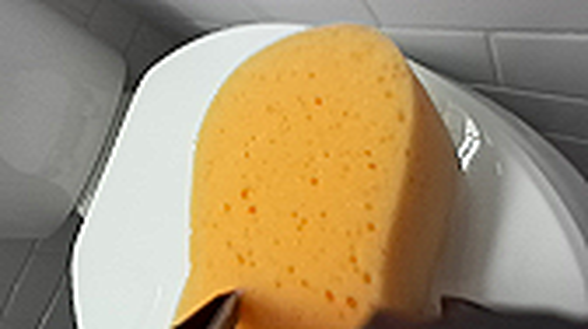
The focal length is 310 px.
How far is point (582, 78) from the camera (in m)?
0.203
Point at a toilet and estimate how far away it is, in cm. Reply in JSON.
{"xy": [516, 260], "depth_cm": 12.4}
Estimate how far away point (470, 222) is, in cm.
13.6
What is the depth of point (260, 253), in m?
0.120
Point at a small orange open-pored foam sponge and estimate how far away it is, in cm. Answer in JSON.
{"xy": [327, 166], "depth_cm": 11.3}
